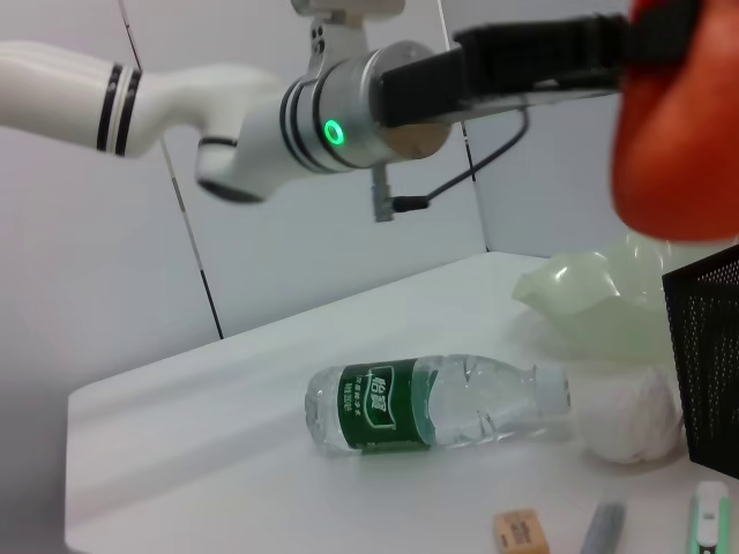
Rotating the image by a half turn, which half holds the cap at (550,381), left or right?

Left

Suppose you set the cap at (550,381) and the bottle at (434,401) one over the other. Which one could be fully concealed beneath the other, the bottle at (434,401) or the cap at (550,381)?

The cap

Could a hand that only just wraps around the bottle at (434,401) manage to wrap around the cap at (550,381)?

Yes

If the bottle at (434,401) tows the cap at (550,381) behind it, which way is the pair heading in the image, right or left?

Left

